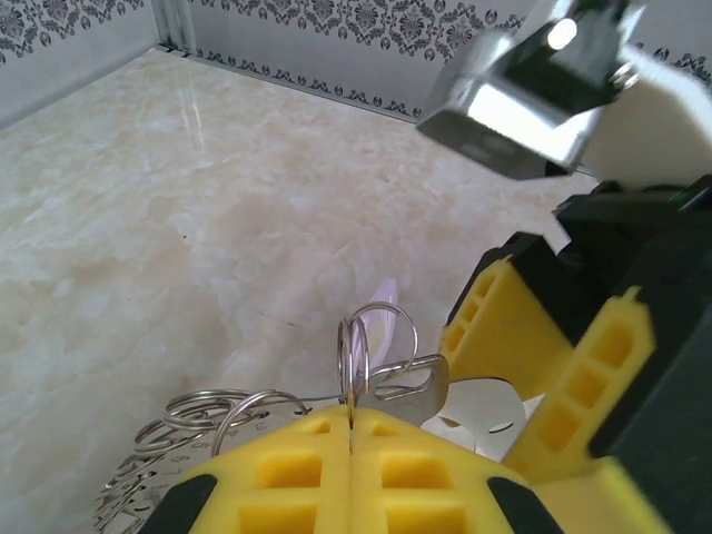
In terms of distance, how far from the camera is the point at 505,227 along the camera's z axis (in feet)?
1.329

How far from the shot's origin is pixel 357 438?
0.076m

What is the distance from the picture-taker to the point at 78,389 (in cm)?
27.5

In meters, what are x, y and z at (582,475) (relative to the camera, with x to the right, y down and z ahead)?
(0.047, 0.041, 0.087)

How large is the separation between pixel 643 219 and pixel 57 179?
0.461 m

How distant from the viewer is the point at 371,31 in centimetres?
55.3

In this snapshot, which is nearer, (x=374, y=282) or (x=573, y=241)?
(x=573, y=241)

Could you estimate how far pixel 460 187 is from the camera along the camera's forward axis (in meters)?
0.440

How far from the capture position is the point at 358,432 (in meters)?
0.079

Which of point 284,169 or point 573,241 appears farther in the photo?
point 284,169

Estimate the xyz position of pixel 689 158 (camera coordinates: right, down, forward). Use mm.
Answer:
(91, -30, 115)

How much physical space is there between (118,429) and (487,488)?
262 millimetres

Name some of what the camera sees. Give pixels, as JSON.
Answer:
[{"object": "key", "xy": [424, 386]}]

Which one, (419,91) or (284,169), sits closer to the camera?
(284,169)

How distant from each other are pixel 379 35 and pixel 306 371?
1.484ft

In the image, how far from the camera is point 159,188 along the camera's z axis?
0.406 metres

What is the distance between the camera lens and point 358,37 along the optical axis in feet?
1.849

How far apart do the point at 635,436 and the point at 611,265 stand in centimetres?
7.1
